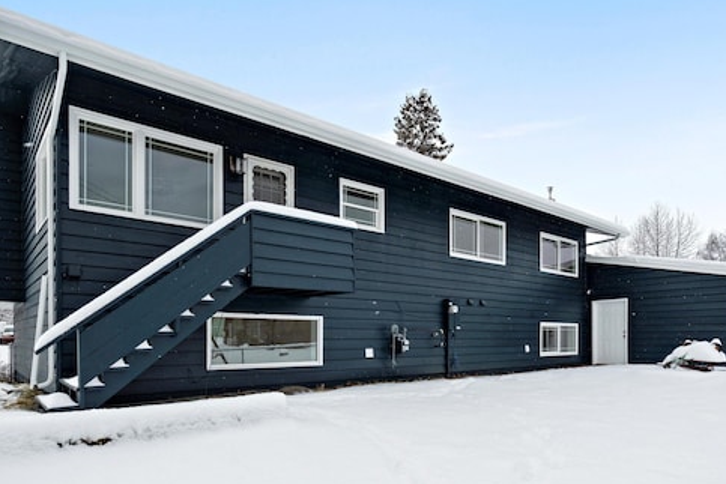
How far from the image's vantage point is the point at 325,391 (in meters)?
7.73

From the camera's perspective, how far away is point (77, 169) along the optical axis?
598 cm

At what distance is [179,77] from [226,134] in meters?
1.25

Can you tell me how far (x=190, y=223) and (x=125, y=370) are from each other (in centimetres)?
229

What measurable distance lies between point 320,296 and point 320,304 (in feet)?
0.41

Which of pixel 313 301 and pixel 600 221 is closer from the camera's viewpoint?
pixel 313 301

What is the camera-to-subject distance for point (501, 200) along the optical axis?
1171 centimetres

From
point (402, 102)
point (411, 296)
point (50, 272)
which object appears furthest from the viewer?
point (402, 102)

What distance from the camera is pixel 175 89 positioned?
614 cm

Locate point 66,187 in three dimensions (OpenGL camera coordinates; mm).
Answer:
(-3195, 592, -5876)

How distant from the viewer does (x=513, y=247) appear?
1204cm

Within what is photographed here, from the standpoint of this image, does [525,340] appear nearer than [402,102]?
Yes

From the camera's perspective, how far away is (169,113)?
22.0 feet

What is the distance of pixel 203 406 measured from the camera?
462 cm

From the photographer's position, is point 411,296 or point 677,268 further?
point 677,268

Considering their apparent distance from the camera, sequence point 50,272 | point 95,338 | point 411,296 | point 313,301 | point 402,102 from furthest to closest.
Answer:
point 402,102, point 411,296, point 313,301, point 50,272, point 95,338

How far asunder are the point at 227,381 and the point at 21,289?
387cm

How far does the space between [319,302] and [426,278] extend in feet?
8.28

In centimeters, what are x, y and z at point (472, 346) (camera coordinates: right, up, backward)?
(214, -204, -1077)

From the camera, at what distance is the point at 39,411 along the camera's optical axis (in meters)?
4.75

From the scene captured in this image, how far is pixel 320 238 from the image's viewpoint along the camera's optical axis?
7073mm

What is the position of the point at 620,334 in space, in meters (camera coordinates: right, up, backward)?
(6.44, -2.31, -13.83)

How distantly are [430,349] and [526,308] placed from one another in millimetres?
3370
